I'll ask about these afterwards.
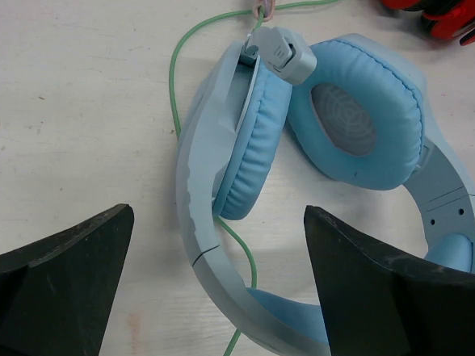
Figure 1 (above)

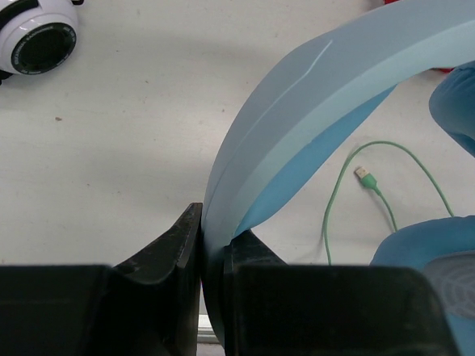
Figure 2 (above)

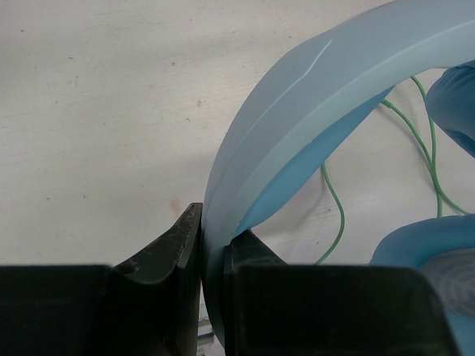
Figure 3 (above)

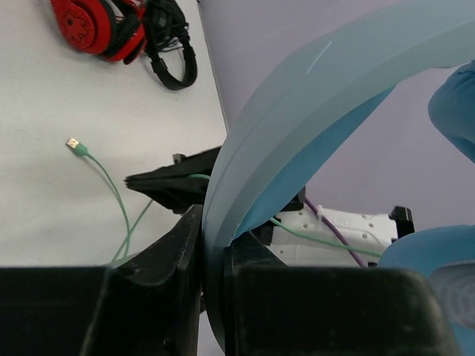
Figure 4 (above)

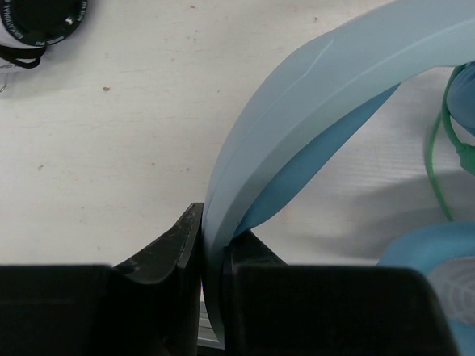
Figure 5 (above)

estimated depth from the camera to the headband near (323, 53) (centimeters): 8.5
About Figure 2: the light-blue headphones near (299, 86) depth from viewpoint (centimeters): 8.5
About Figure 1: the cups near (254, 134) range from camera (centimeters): 16.5
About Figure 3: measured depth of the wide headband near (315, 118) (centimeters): 7.9
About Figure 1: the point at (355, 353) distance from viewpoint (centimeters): 9.7
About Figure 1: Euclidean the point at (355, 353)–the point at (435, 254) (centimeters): 13.0
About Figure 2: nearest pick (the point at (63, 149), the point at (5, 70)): point at (5, 70)
